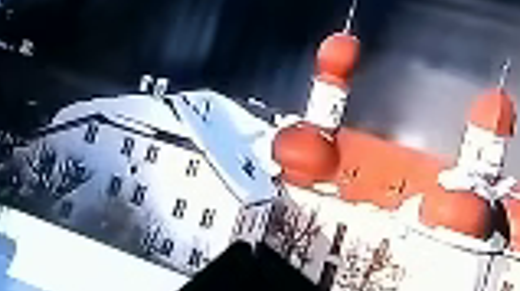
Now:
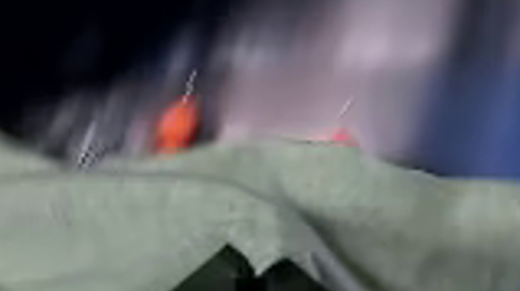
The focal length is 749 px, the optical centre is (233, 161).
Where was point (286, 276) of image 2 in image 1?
on the gripper
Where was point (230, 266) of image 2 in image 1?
on the gripper
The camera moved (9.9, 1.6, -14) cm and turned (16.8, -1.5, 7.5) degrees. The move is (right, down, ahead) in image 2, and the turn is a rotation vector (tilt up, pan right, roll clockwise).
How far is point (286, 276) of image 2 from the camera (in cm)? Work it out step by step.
In image 1: it moves with the camera, so can't triangulate
Depth ≈ 14.2 cm
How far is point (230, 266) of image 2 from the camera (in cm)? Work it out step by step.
In image 1: it moves with the camera, so can't triangulate
Depth ≈ 14.8 cm
